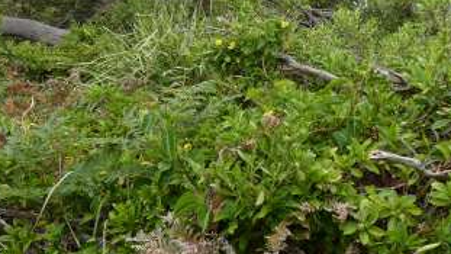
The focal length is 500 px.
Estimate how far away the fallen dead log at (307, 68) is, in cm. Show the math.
Opposite edges: (278, 56), (336, 81)
True size ~ 37.3 cm
Size in pixels = sqrt((336 - 278)**2 + (81 - 56)**2) = 63 px
Depth = focal length * true size / size in pixels = 500 * 37.3 / 63 = 296.0 cm
